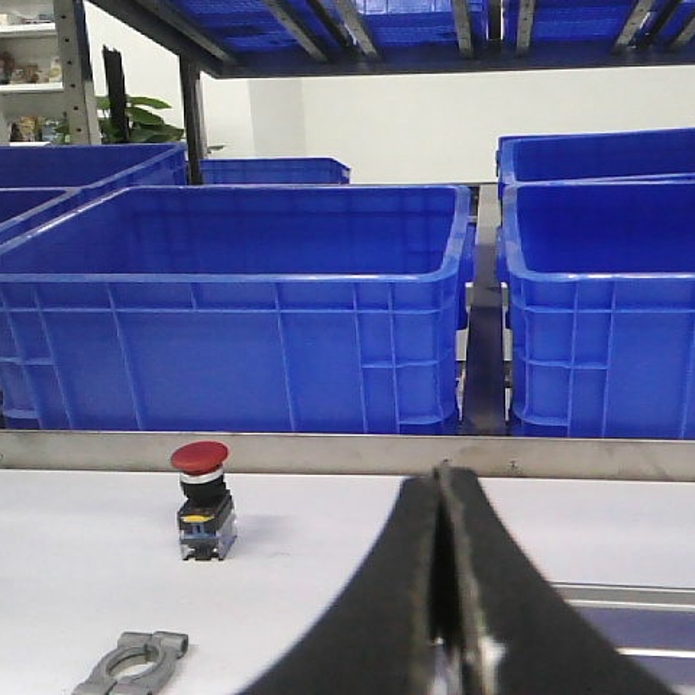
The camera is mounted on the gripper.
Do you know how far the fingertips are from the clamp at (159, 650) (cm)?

The straight-line distance between the gripper tips and the clamp at (159, 650) is 35.2 cm.

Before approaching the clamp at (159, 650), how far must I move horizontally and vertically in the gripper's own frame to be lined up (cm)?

To center the clamp at (159, 650) on the tool axis, the gripper moves 15.3 cm to the left and 23.5 cm down.

